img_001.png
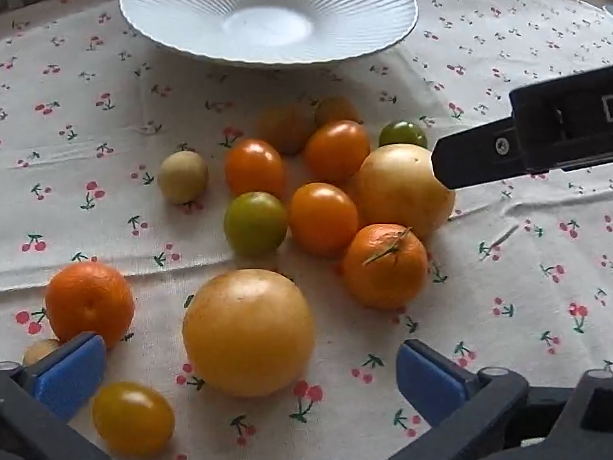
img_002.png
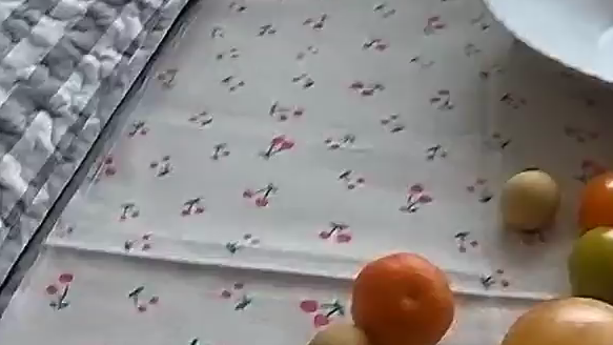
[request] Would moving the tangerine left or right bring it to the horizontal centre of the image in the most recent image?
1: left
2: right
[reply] 1
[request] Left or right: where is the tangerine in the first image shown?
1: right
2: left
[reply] 2
